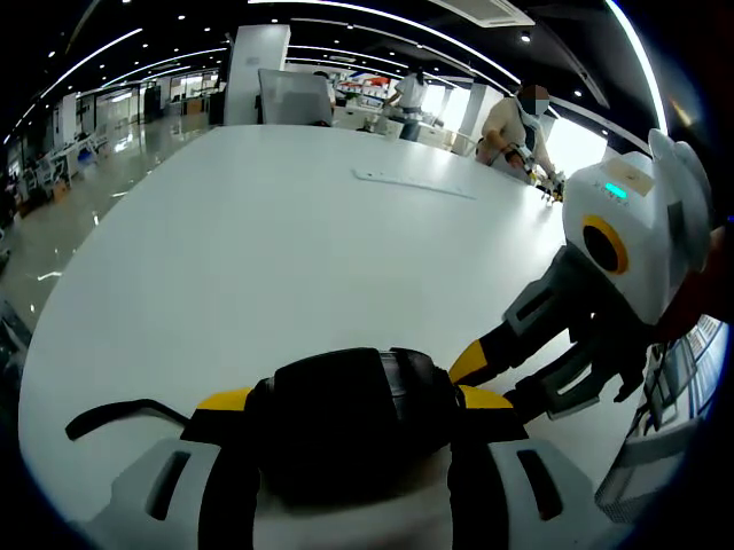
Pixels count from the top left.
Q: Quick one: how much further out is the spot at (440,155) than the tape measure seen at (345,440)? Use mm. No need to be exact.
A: ~826mm
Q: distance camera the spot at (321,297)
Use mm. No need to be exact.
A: ~207mm
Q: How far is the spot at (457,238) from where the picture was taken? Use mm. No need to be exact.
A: ~344mm
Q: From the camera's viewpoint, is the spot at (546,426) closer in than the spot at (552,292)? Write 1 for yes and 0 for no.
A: 0
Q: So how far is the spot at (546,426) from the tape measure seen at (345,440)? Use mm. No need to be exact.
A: ~213mm
